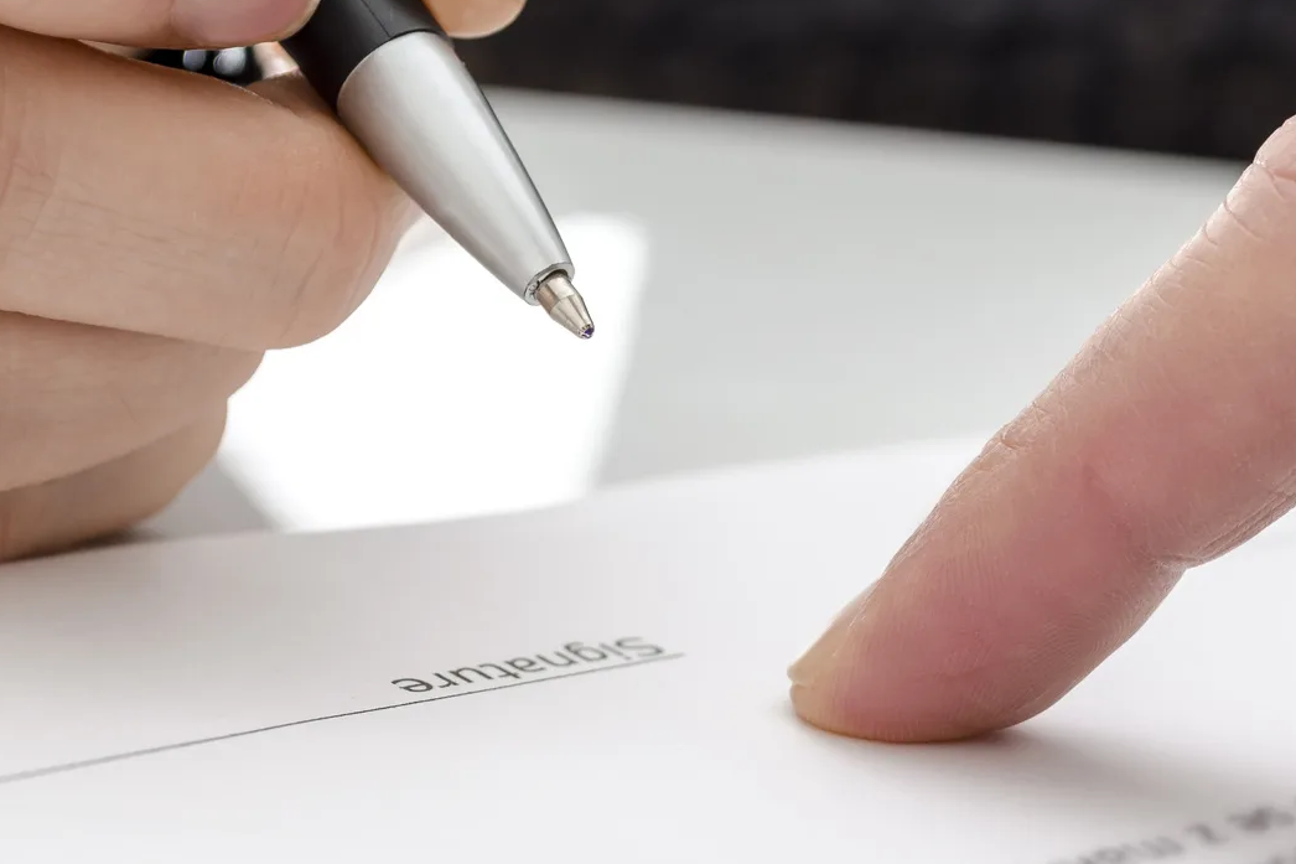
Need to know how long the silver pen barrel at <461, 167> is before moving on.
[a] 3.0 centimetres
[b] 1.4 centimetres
a
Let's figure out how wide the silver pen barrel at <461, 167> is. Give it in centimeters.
0.9 centimetres
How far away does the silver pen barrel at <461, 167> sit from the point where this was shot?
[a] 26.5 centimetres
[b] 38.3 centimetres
a
